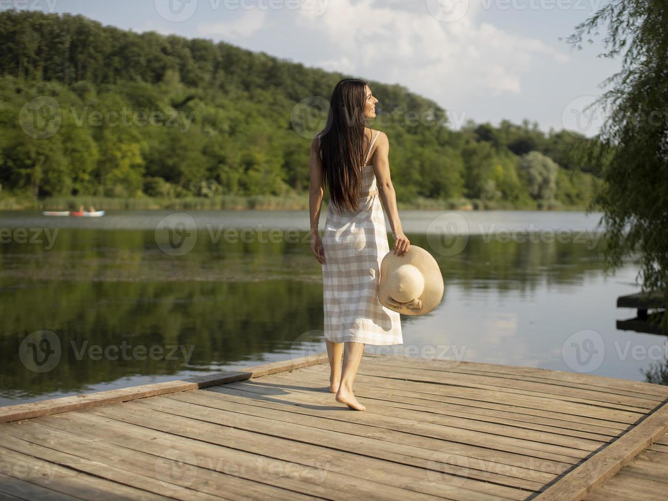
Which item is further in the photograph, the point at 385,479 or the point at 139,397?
the point at 139,397

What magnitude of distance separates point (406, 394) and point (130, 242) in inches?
947

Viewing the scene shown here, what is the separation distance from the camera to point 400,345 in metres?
9.63

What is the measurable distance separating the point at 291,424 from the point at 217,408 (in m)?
0.53

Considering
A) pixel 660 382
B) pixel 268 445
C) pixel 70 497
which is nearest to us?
pixel 70 497

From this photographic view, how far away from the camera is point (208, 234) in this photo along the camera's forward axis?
3392 cm

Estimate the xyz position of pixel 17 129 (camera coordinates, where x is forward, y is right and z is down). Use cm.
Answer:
(6552, -2828, -1081)

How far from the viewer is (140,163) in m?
74.0

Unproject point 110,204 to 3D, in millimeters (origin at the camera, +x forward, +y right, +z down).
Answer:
(64616, -19782, -4044)

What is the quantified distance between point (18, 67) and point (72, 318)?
73.1m

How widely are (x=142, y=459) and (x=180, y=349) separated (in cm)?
615

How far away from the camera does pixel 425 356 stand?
906 cm

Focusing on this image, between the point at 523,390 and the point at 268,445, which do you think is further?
the point at 523,390

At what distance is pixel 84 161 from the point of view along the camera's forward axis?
68.4 m

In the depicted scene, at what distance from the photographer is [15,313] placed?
37.5ft

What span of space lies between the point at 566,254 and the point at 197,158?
5625cm

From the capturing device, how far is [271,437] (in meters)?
3.59

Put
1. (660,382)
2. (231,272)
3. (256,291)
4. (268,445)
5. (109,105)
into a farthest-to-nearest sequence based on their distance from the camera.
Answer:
(109,105) > (231,272) > (256,291) > (660,382) > (268,445)

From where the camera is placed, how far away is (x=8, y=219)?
42534 millimetres

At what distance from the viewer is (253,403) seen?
4318mm

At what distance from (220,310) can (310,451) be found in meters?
9.06

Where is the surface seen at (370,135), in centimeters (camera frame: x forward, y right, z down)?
(425, 21, -67)

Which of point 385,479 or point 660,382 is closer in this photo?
point 385,479
